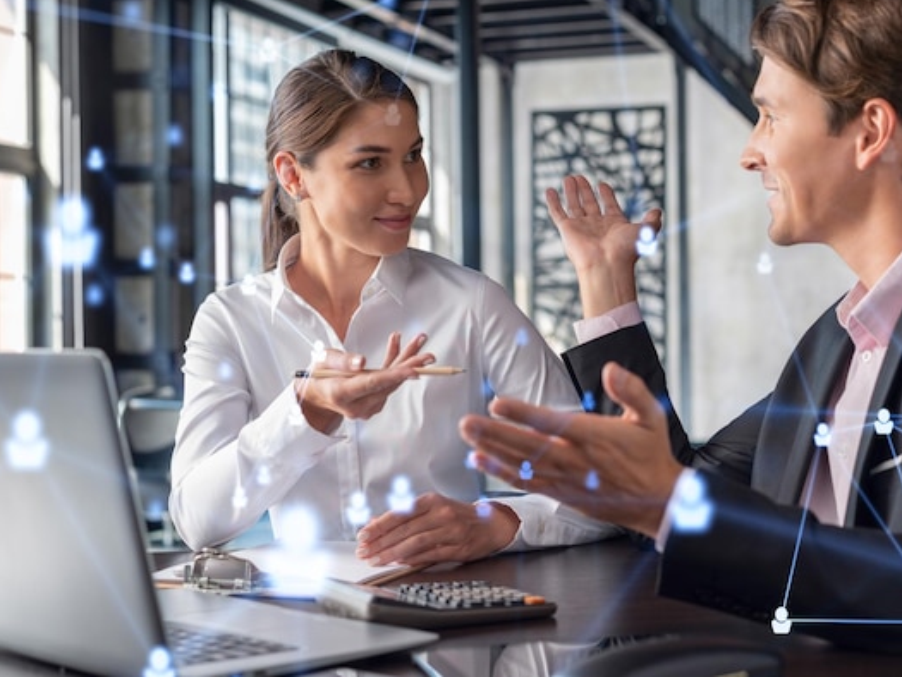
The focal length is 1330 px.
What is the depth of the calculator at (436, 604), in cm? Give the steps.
Opposite edges: (320, 604), (556, 604)
Physical size ~ 22.1 cm
Size in the image = 556 - 320 = 236 px
Distance from the camera = focal length * physical size / size in the image = 1330 * 22.1 / 236 = 124.5 cm
